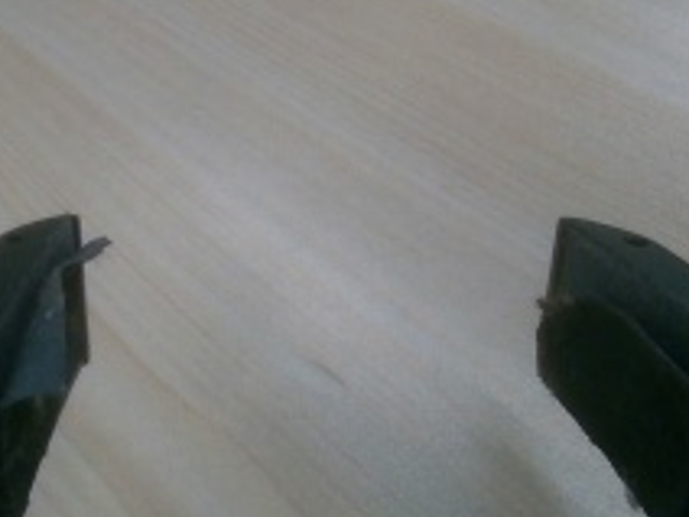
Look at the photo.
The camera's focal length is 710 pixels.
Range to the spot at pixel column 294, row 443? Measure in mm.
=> Its depth is about 133 mm.
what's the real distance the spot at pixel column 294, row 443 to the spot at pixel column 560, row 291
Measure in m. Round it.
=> My estimate is 0.06 m.
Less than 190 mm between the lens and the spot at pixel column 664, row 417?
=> yes
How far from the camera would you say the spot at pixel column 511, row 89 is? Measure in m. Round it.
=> Estimated at 0.17 m.
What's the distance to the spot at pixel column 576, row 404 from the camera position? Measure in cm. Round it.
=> Around 10 cm.
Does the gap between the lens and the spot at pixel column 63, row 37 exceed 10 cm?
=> yes
